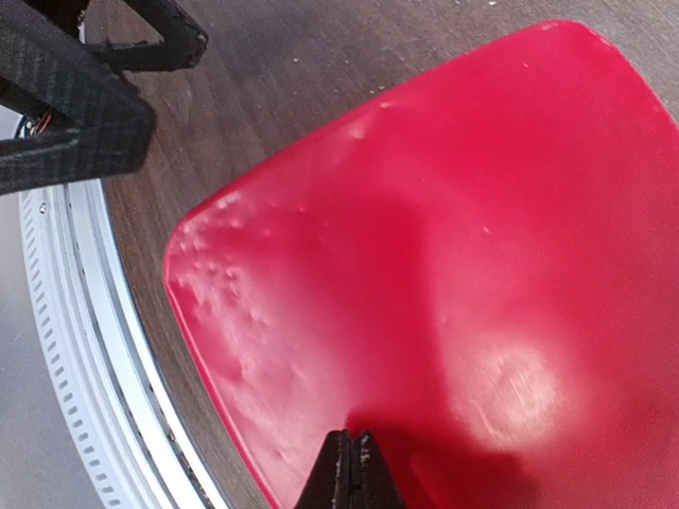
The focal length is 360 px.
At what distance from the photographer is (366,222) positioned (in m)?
0.103

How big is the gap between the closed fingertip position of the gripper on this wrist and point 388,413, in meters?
0.015

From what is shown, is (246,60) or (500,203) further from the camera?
(246,60)

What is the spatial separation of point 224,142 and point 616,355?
215 mm

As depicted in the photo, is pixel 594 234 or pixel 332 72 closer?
pixel 594 234

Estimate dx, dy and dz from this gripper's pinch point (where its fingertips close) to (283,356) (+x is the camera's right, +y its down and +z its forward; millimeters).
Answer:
(-19, -24, 10)

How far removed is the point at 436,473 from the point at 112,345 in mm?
216

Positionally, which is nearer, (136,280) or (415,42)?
(415,42)

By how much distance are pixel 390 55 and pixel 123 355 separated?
0.816 ft

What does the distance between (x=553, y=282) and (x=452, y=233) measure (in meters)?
0.032

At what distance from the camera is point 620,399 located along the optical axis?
0.078m

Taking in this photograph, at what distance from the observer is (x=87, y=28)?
0.281 metres

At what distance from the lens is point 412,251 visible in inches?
3.88

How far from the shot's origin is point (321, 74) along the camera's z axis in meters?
0.191

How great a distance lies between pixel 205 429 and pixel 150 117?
0.181 m

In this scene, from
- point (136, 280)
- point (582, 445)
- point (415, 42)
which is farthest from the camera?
point (136, 280)

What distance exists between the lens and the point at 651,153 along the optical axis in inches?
3.30

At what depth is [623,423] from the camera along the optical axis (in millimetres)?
76

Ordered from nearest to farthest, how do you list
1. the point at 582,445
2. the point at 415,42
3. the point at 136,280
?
the point at 582,445
the point at 415,42
the point at 136,280

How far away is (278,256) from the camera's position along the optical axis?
0.106 metres

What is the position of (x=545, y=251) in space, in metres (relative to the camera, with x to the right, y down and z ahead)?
(0.056, 0.000, 0.090)

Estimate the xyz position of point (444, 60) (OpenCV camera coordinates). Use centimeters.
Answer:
(5.5, -10.5, 17.4)

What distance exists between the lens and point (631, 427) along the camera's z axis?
0.075 m

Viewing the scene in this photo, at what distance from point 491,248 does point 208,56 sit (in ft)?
0.751

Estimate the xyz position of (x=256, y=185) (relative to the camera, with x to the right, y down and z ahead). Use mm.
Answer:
(-28, -22, 111)

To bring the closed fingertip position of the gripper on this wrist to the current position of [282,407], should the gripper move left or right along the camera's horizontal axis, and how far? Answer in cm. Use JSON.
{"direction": "left", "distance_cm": 2.0}

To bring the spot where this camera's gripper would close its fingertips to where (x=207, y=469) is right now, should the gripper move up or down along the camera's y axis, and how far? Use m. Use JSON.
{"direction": "down", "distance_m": 0.073}
